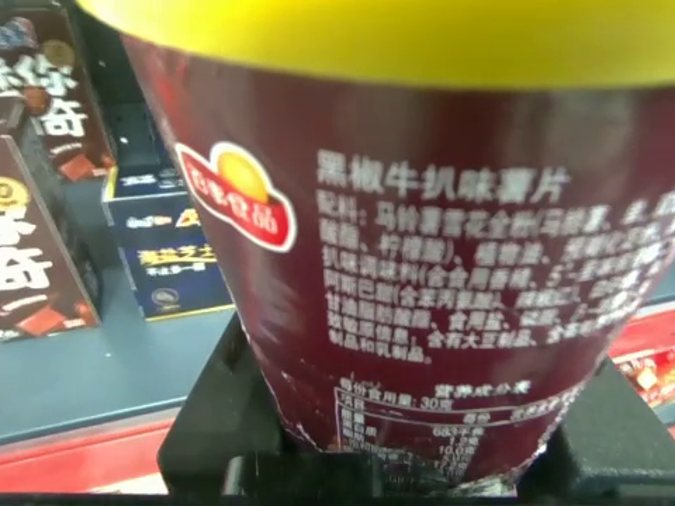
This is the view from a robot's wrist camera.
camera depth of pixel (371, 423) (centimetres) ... 6.3
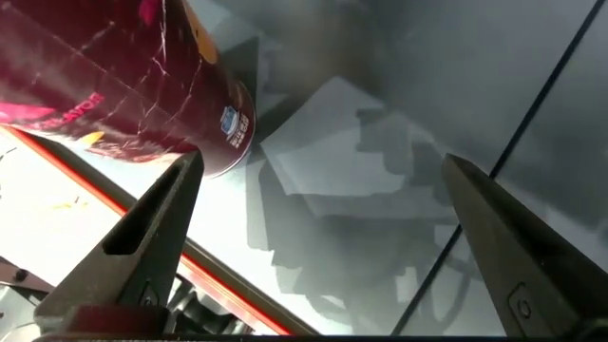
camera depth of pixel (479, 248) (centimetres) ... 9.7
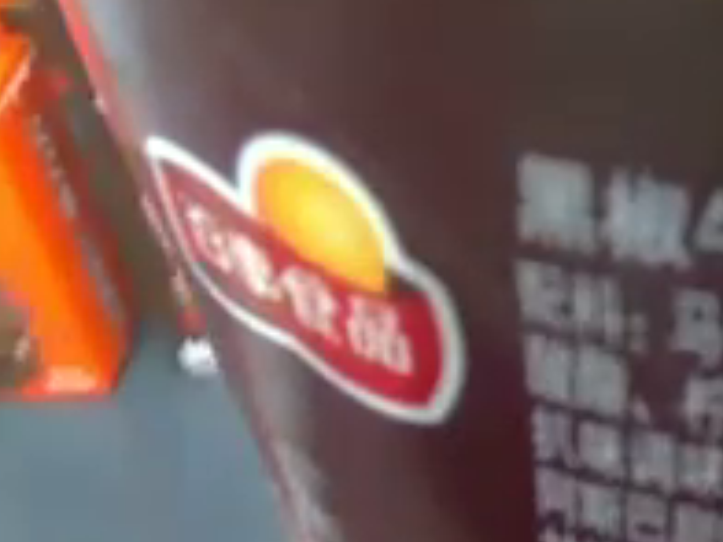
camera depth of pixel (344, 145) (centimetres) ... 3.9
